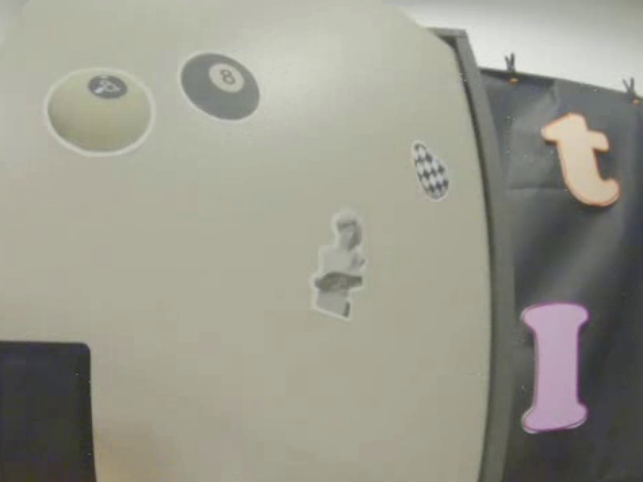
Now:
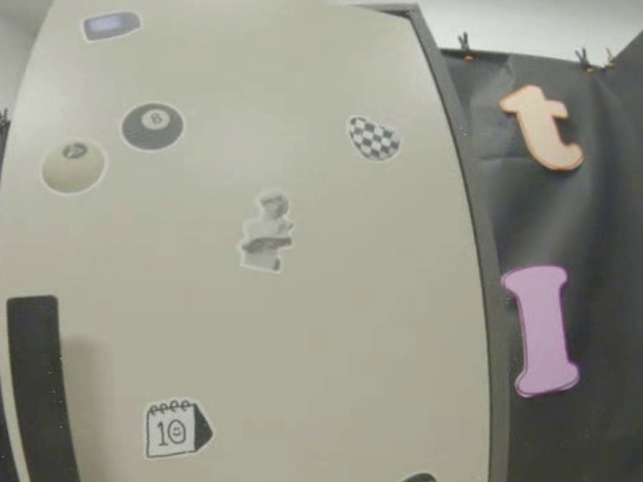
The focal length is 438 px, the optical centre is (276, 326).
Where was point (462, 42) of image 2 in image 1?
[508, 63]
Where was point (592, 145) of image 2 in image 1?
[630, 182]
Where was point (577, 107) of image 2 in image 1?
[619, 141]
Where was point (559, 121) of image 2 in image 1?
[599, 154]
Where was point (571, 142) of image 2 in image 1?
[609, 177]
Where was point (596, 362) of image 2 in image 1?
[605, 403]
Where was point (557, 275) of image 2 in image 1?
[577, 314]
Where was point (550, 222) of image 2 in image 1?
[577, 259]
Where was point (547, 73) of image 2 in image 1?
[592, 102]
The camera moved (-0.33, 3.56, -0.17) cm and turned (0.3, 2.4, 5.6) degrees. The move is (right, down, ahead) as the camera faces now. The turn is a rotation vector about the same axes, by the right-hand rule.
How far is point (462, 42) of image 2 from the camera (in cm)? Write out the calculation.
In image 1: (508, 63)
Lens distortion: too large to triangulate
Estimated depth ≈ 79.1 cm
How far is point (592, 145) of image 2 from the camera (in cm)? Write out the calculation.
In image 1: (630, 182)
Lens distortion: too large to triangulate
Estimated depth ≈ 71.2 cm
